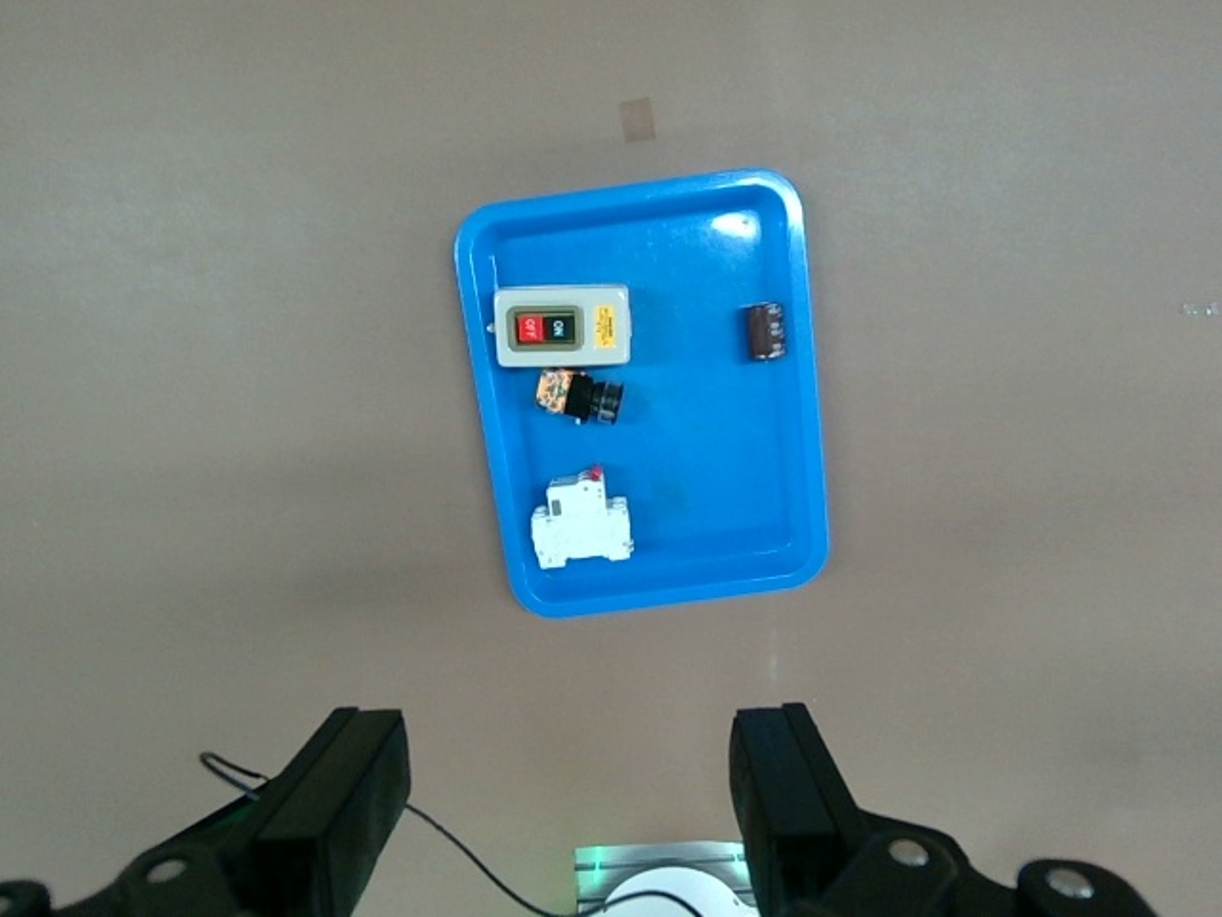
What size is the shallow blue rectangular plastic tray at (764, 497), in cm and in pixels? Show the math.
Physical span: about 33.3 cm
Edges: (621, 185), (678, 602)
Span in pixels = sqrt((678 - 621)^2 + (602 - 185)^2) = 421 px
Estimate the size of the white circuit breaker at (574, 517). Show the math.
Physical span: about 7.8 cm
Edges: (531, 523), (628, 511)
Span in pixels = sqrt((628 - 531)^2 + (523 - 511)^2) = 98 px
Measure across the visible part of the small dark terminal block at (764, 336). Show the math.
Physical span: about 4.2 cm
Edges: (762, 304), (767, 360)
Span in pixels = sqrt((767 - 762)^2 + (360 - 304)^2) = 56 px
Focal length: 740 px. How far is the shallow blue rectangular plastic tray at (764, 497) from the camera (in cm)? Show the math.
Distance = focal length * physical span / span in pixels = 740 * 33.3 / 421 = 58.5 cm
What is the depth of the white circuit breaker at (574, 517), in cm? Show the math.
Distance = focal length * physical span / span in pixels = 740 * 7.8 / 98 = 58.9 cm
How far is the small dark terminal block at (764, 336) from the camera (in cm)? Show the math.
Distance = focal length * physical span / span in pixels = 740 * 4.2 / 56 = 55.5 cm
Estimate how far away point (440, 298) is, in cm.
58.9
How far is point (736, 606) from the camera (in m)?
0.648
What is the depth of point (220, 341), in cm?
59.5
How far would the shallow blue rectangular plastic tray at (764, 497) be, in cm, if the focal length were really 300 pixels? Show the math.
Distance = focal length * physical span / span in pixels = 300 * 33.3 / 421 = 23.7 cm
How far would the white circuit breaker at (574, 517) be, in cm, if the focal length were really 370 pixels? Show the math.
Distance = focal length * physical span / span in pixels = 370 * 7.8 / 98 = 29.4 cm
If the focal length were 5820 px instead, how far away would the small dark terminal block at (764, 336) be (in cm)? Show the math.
Distance = focal length * physical span / span in pixels = 5820 * 4.2 / 56 = 436.5 cm
